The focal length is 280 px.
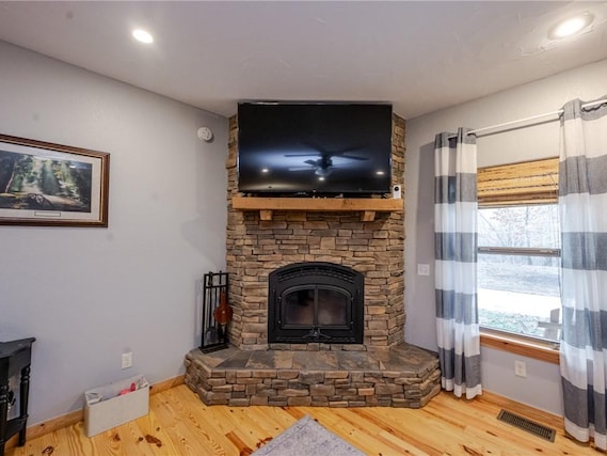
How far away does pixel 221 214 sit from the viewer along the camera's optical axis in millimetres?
2718

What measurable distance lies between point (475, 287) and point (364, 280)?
87 centimetres

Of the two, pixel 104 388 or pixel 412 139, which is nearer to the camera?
pixel 104 388

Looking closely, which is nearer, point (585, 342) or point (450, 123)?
point (585, 342)

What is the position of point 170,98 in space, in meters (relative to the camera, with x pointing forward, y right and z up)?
(2.40, -1.13, 1.10)

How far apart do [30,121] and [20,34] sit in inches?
18.7

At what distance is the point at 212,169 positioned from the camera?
2.66 meters

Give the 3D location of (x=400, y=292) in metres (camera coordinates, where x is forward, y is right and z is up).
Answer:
(2.62, 0.93, -0.61)

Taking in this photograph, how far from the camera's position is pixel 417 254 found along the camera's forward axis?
261cm

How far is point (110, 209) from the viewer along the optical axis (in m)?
2.10

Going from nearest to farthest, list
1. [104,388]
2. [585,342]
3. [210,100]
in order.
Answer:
[585,342]
[104,388]
[210,100]

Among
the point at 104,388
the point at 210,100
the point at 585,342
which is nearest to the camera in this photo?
the point at 585,342

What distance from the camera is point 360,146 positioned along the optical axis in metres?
2.33

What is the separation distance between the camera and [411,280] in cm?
265

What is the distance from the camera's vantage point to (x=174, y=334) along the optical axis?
7.97 ft

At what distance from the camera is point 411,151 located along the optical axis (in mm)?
2662

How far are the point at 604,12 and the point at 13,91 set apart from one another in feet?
10.9

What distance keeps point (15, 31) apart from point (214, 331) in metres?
2.41

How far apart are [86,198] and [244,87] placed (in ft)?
4.55

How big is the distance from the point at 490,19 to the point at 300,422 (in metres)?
2.68

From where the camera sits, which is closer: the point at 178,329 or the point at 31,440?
the point at 31,440

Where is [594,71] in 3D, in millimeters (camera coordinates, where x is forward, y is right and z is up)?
(1769, 1897, 1021)

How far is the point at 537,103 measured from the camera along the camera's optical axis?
1987 millimetres
